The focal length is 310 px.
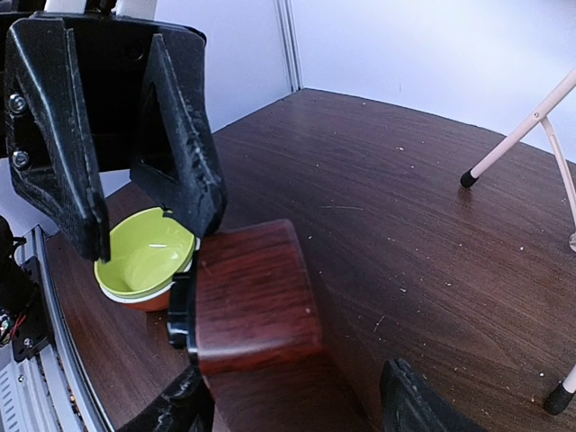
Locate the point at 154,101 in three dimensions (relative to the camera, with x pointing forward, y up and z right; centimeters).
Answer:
(10.2, 4.2, -5.2)

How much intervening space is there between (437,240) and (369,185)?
127 mm

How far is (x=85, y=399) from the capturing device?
0.21 m

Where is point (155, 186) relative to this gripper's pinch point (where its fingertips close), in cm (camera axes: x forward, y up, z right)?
(1.1, 6.5, -5.1)

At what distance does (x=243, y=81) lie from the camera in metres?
0.69

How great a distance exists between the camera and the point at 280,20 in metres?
0.68

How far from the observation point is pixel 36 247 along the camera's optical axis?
409mm

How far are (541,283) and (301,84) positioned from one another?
0.74 m

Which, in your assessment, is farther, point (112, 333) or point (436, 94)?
point (436, 94)

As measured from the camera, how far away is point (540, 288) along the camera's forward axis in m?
0.24

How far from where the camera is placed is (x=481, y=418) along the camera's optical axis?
16.8 centimetres

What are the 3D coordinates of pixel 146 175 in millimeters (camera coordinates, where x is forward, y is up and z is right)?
(110, 15, -57)

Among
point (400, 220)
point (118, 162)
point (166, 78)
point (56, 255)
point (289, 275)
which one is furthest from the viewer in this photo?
point (56, 255)

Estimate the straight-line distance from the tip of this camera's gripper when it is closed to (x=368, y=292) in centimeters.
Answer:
20.2

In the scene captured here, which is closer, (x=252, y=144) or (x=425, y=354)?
(x=425, y=354)

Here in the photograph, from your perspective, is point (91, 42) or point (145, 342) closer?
point (91, 42)

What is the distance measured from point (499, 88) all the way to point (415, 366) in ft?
1.65

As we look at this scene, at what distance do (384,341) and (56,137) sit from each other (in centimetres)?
26.1

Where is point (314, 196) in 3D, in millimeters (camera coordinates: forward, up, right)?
(405, 23, 30)

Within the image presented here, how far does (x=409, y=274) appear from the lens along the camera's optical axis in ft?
0.94

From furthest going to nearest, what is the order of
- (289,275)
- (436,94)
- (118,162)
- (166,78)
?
(436,94)
(118,162)
(166,78)
(289,275)

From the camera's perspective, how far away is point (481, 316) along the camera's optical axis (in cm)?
23.6

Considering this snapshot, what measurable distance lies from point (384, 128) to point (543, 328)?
42.3 centimetres

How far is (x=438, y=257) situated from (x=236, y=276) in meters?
0.29

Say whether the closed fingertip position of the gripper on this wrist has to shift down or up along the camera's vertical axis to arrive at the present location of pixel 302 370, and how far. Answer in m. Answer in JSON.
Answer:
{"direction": "up", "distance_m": 0.024}

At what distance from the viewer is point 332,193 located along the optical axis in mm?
403

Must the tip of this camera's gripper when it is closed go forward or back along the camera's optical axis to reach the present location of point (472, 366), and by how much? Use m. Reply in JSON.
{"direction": "forward", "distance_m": 0.111}
